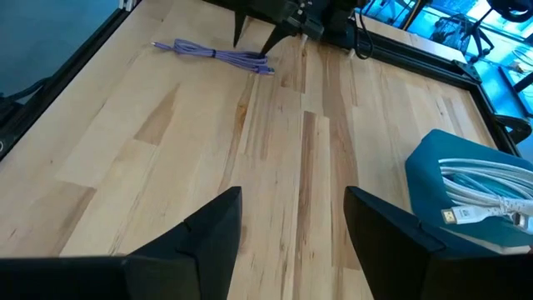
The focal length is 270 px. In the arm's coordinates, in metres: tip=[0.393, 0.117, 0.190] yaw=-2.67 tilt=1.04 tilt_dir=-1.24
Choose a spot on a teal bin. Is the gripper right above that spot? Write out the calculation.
Teal bin: at (441, 146)
Going straight down, the gripper lands at: (236, 292)
Gap right in the picture ~ 0.269 m
Gap up in the picture ~ 0.186 m
Picture right, in the arm's axes = (cos(yaw), sin(yaw)) = (cos(-2.67), sin(-2.67)) = (-0.891, -0.454)
Picture up, in the arm's axes = (-sin(yaw), cos(yaw)) = (0.454, -0.891)
Move = gap right * picture right + gap up * picture up = 0.269 * (-0.891, -0.454) + 0.186 * (0.454, -0.891) = (-0.155, -0.288) m
Target = tip + move = (0.393, 0.117) + (-0.155, -0.288) = (0.238, -0.171) m
Distance to move = sqrt((-0.155)**2 + (-0.288)**2) = 0.327 m
Lined up (within 0.02 m)? 0.327 >= 0.02, so no
